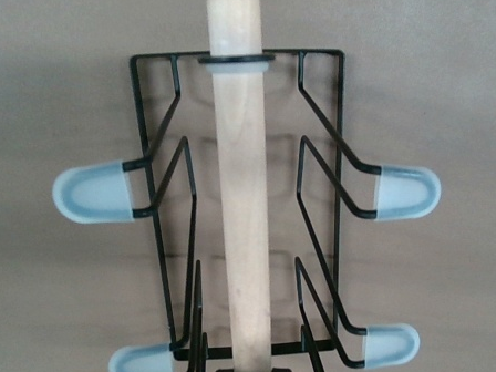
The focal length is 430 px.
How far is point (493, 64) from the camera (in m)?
0.279
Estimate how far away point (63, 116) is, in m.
0.269
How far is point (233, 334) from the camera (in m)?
0.143
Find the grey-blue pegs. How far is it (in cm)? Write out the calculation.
Location: (94, 194)
Edge pixels: (54, 202), (130, 190)
Span in pixels = √((130 − 54)² + (202 − 190)²) = 77 px
Real span ≈ 2.5 cm
Distance = focal length × real span / span in pixels = 430 × 2.5 / 77 = 14.0 cm
